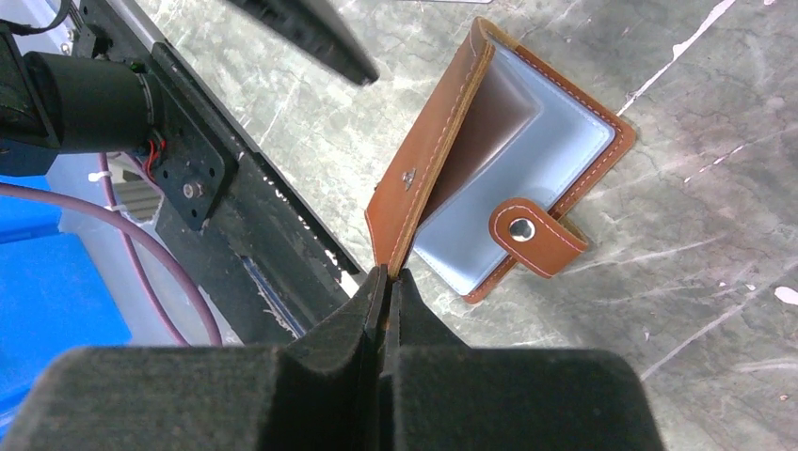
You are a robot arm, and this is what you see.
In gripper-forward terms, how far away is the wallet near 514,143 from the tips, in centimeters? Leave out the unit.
3.4
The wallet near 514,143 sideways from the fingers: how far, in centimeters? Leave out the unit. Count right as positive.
4.4
